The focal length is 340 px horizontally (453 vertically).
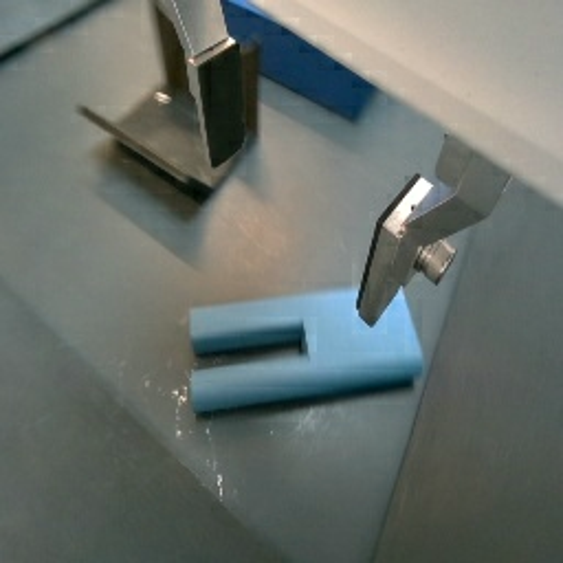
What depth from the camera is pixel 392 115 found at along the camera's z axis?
0.37 m

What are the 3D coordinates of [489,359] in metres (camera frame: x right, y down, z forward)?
(0.134, 0.037, 0.212)

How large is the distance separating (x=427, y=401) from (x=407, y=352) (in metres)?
0.03

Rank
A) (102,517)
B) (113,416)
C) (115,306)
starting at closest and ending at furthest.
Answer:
1. (102,517)
2. (113,416)
3. (115,306)

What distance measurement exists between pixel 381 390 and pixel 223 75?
0.575 feet

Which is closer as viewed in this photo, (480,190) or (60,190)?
(480,190)

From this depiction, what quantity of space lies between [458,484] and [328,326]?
3.85 inches

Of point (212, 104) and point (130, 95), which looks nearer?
point (212, 104)

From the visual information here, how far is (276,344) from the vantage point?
0.24m

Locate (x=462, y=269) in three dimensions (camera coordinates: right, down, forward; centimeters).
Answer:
(15.0, -0.7, 27.1)

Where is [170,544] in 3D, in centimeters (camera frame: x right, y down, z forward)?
(-5.2, 9.8, 16.8)

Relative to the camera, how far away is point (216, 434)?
0.21m

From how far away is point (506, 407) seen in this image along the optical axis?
197mm

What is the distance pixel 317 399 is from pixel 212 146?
0.452 ft

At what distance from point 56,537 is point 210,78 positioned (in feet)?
0.61

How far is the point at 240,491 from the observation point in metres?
0.20

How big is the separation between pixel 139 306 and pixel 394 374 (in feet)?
0.60

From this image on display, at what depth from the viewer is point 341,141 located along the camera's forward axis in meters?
0.34

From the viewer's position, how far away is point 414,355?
0.730ft

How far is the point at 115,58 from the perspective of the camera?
39.4 centimetres

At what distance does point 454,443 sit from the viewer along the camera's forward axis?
19.2cm

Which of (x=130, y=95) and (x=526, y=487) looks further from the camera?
(x=130, y=95)

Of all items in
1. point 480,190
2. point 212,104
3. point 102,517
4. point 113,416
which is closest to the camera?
point 480,190
